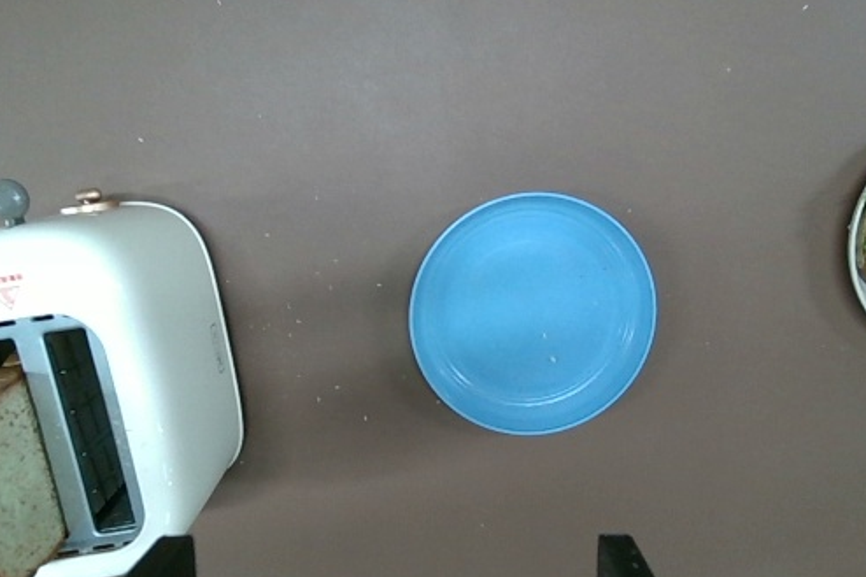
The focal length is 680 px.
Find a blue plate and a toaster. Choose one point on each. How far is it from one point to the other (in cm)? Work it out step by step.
Blue plate: at (532, 306), depth ≈ 55.6 cm
Toaster: at (99, 292), depth ≈ 38.5 cm
Gap across the image ≈ 26.9 cm
Depth gap = 55.6 - 38.5 = 17.1 cm
Distance = sqrt(gap across the image^2 + depth gap^2) = sqrt(26.9^2 + 17.1^2) = 31.9 cm
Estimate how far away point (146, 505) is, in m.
0.406
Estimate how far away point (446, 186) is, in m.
0.541
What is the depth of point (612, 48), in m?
0.527
